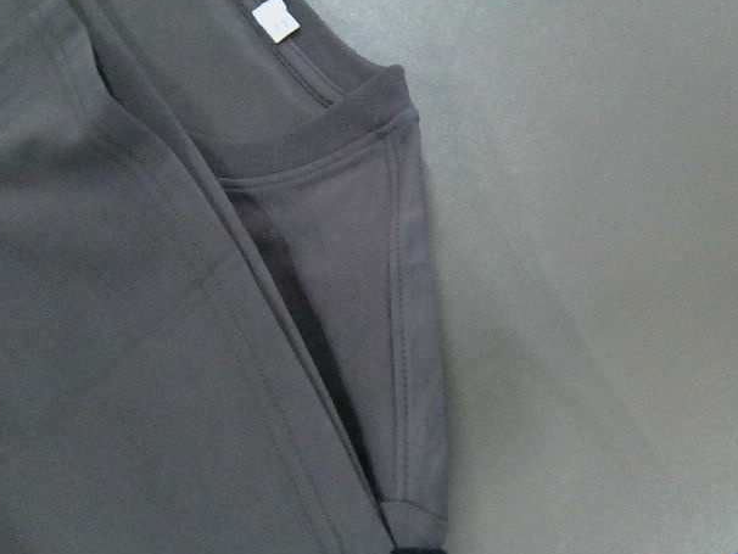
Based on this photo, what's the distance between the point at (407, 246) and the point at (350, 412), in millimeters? Around 67 mm, point to point.
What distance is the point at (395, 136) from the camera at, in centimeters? Roughly 22.4 cm.
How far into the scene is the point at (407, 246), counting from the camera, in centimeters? I'd estimate 21.9 cm.
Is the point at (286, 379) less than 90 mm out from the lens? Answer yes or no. No.
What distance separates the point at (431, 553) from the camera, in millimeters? It's about 186 mm away.
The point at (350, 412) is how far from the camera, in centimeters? About 21.5 cm.
